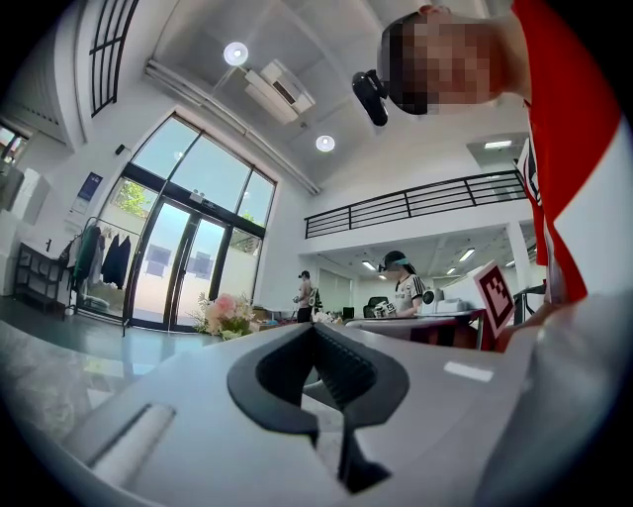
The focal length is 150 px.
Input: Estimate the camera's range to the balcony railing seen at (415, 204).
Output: about 2.93 m
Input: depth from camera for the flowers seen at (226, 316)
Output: about 0.30 m
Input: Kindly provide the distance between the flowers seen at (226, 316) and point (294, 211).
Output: about 4.33 m
